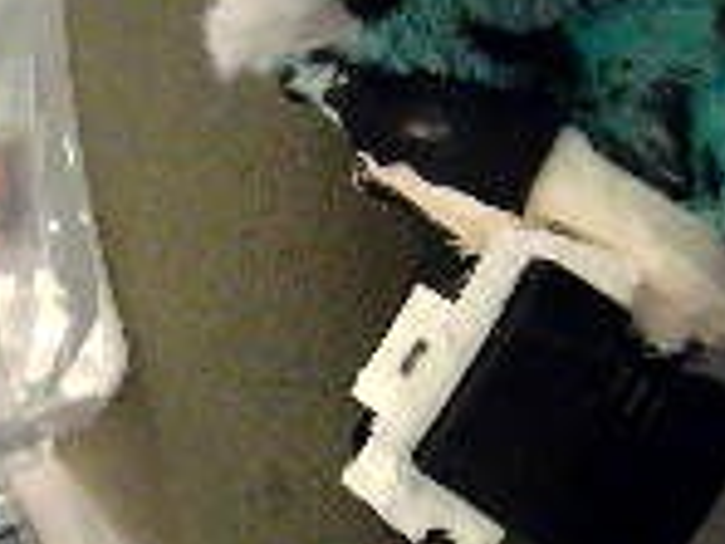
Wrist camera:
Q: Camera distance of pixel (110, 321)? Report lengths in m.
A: The camera is 0.123 m from pixel (110, 321).
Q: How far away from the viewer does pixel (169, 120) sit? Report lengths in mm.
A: 128 mm or so.
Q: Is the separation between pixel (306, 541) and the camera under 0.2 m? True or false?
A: true
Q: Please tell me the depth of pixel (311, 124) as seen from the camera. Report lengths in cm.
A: Looks like 10.2 cm.
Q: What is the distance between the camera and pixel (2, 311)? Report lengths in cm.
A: It's roughly 8.7 cm from the lens.
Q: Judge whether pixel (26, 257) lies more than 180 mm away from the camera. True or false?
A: false
